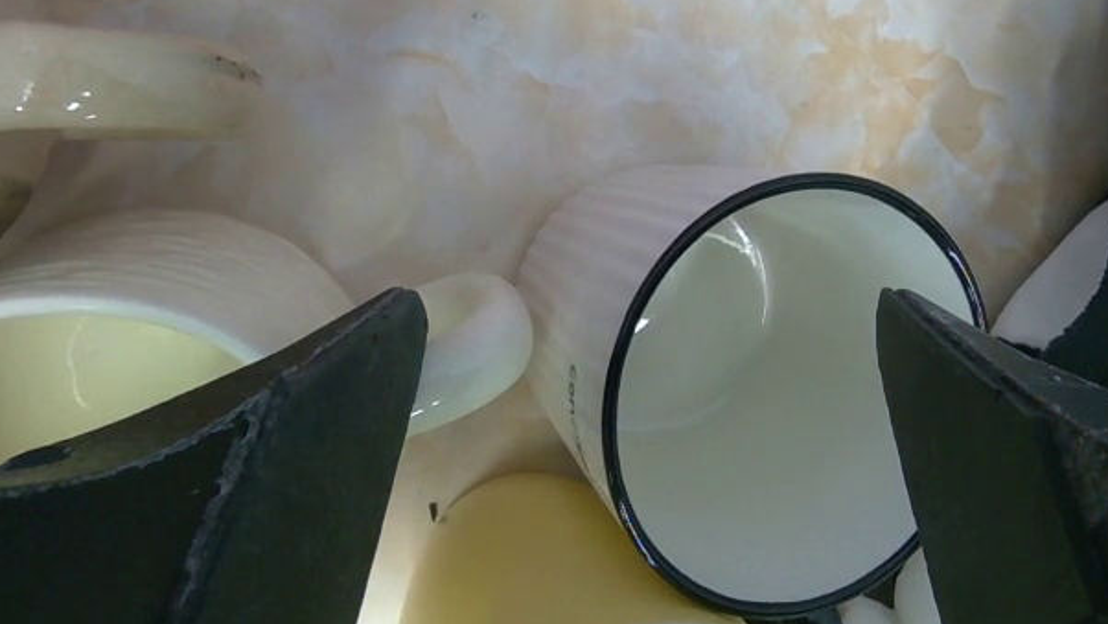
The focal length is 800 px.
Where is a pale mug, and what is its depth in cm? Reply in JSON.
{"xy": [705, 273], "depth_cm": 25.2}
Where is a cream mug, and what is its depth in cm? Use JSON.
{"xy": [148, 297], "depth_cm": 13.4}
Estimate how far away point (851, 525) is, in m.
0.176
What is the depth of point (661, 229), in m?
0.154
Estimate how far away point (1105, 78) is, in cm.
30.5
